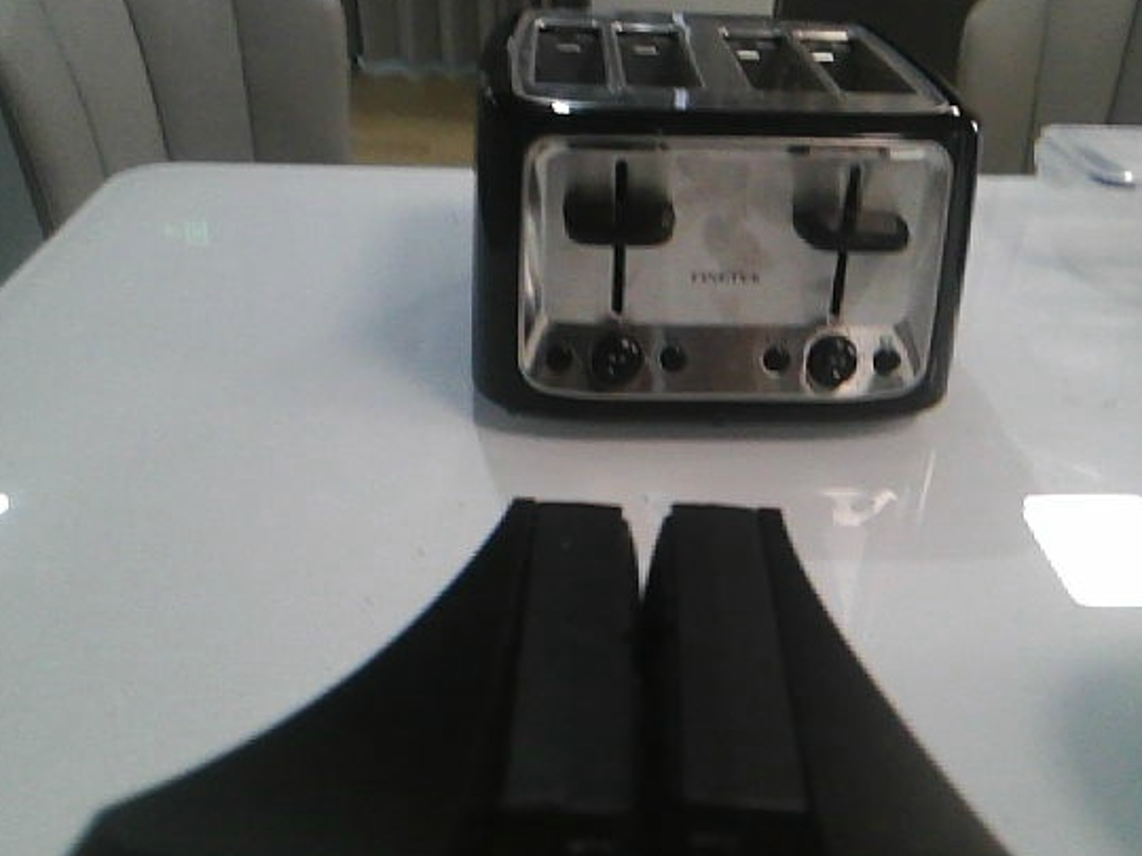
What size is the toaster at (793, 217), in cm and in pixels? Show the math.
Physical size: about 24.3 cm
Edges: (477, 208), (967, 223)
Apparent size = sqrt((967 - 477)^2 + (223 - 208)^2) = 490 px
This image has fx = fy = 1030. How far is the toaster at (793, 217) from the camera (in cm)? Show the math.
Depth = focal length * physical size / apparent size = 1030 * 24.3 / 490 = 51.1 cm
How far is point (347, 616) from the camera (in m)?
0.431
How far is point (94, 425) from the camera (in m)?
0.545
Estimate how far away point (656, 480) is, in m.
0.523
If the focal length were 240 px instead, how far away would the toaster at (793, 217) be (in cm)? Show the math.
Depth = focal length * physical size / apparent size = 240 * 24.3 / 490 = 11.9 cm
